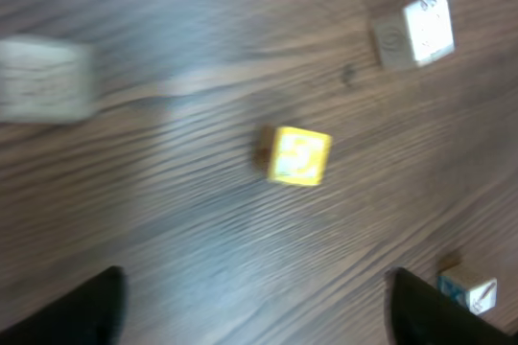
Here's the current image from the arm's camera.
To bring the tool in line with the block at pixel 414,36, nudge it right.
In the camera picture, the jaws need to travel toward the block at pixel 414,36 by going up.
Measured along the approach axis, the fingertips are short of the block at pixel 414,36 by twelve centimetres.
